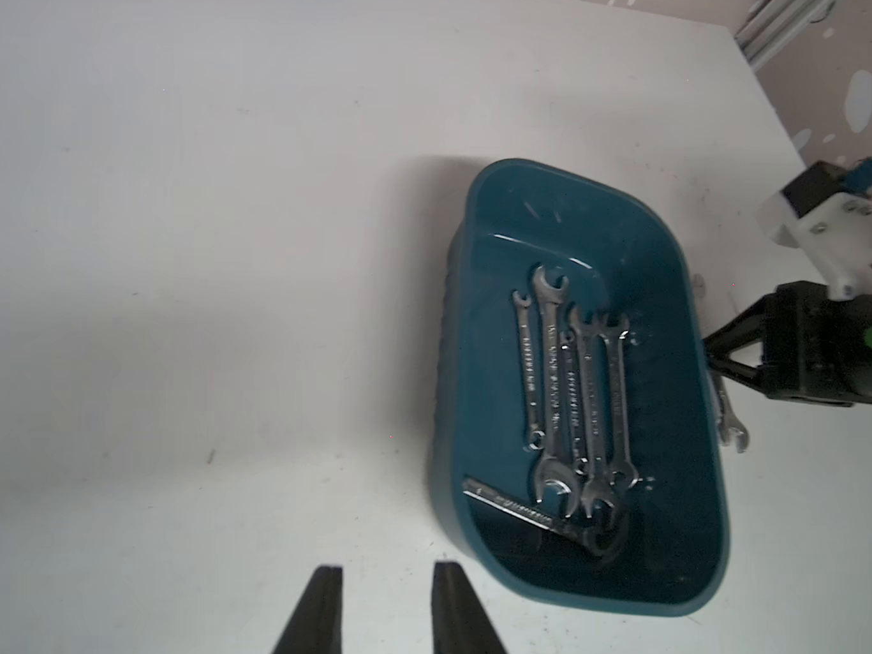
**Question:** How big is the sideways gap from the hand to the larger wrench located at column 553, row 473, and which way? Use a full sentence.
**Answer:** The left-right offset of the larger wrench located at column 553, row 473 with respect to the end effector is 0.104 meters right.

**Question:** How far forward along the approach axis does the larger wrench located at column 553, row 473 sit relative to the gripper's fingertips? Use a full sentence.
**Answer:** Moving straight along its axis, the tool tip reaches the level of the larger wrench located at column 553, row 473 after 0.149 meters.

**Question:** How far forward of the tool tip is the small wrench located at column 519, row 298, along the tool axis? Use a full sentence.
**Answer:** The forward distance from the fingertips along the tool axis to the small wrench located at column 519, row 298 is 0.239 meters.

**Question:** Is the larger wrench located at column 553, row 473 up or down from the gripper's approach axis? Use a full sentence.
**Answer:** In the tool frame, pointing straight at the larger wrench located at column 553, row 473 requires the gripper to move down.

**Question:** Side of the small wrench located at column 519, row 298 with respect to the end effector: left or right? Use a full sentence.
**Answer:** To reach the small wrench located at column 519, row 298, the hand has to go right.

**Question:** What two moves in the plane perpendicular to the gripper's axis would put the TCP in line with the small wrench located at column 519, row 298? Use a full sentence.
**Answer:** To center the small wrench located at column 519, row 298 on the tool axis, the gripper moves 0.096 meters right and 0.033 meters down.

